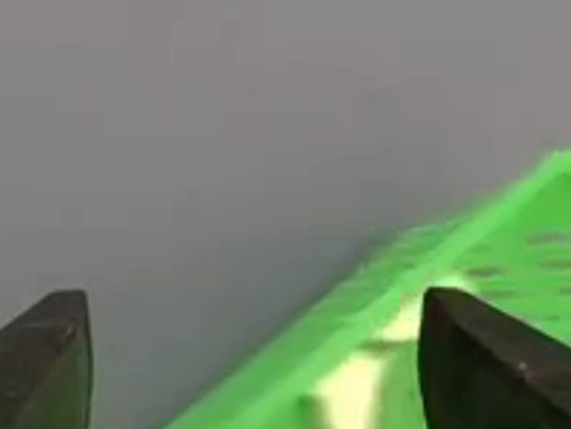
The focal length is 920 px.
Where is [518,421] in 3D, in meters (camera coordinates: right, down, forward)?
(0.020, 0.018, 0.086)

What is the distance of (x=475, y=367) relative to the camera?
9.3cm

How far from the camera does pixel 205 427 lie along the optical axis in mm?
192

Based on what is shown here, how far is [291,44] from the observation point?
0.760ft

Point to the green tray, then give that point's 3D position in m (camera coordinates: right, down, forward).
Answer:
[558, 294], at (0.060, 0.018, 0.219)

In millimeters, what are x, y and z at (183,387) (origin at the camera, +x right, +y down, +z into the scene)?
(-25, 40, 216)

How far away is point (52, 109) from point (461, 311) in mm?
132

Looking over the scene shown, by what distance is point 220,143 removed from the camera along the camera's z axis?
222mm

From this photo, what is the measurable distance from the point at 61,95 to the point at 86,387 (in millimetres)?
121

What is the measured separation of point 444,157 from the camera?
0.249m

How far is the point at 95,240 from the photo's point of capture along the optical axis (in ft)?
0.684

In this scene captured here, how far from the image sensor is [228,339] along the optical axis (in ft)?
0.726

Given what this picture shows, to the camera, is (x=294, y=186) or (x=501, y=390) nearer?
(x=501, y=390)

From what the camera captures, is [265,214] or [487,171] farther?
[487,171]

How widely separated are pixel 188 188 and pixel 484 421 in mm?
135

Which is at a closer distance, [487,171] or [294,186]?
[294,186]

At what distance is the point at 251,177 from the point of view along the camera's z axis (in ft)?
0.740

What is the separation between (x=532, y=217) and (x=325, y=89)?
0.199ft
